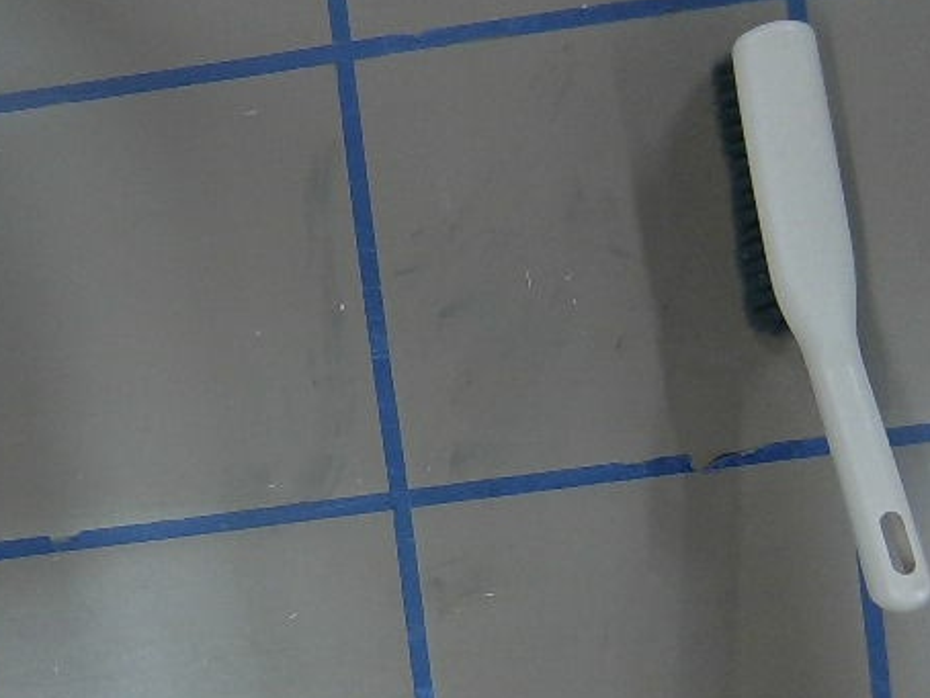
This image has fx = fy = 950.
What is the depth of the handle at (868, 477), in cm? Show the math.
Physical size ≈ 12.3 cm
Endpoints: (831, 345), (907, 611)
Apparent size = √((907 − 831)² + (611 − 345)²) = 277 px
Depth = focal length × physical size / apparent size = 950 × 12.3 / 277 = 42.2 cm
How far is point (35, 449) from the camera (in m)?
0.512
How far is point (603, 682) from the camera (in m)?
0.503
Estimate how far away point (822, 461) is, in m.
0.496
